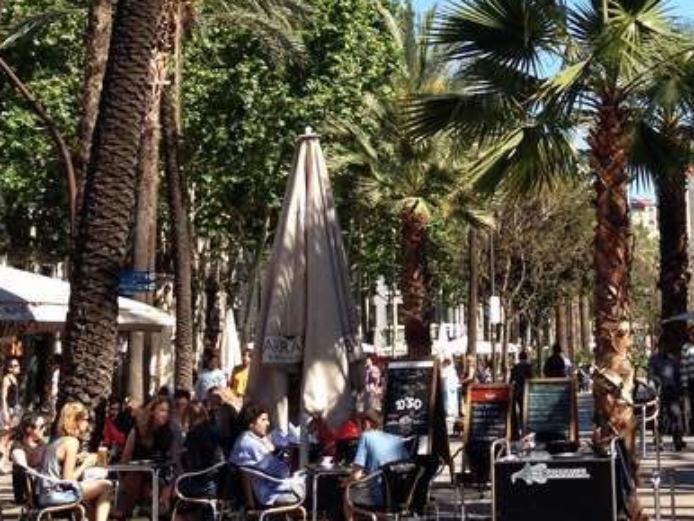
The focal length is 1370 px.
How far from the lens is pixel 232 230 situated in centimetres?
3944

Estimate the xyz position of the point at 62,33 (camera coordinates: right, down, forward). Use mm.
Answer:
(-7259, -5803, 35125)

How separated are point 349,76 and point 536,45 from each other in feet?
75.9

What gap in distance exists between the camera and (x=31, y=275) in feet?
51.1

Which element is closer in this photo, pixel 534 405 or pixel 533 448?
pixel 533 448

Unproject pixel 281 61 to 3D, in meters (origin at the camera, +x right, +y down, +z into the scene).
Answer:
(-1.33, -4.04, 27.83)

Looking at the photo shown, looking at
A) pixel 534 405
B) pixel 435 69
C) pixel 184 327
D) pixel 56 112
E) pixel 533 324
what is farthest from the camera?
pixel 533 324

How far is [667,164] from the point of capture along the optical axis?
1263 centimetres

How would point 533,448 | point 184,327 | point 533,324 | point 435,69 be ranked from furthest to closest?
point 533,324
point 435,69
point 184,327
point 533,448

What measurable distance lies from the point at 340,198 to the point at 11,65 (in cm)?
1116

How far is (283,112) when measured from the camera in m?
34.5

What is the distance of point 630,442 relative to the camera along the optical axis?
1107 centimetres

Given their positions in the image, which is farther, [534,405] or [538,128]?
[534,405]

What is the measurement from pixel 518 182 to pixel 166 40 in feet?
35.3

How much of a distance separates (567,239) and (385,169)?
2723cm

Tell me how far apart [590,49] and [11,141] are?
26783 millimetres

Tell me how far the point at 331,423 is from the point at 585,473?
11.4 ft

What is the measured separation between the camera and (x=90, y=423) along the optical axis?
12.8m

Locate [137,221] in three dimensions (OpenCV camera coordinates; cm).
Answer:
(-309, -57, 2034)

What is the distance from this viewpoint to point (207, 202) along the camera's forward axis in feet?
123

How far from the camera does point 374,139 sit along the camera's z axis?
29.2 metres

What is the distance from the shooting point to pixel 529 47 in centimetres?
1201

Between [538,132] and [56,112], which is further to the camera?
[56,112]
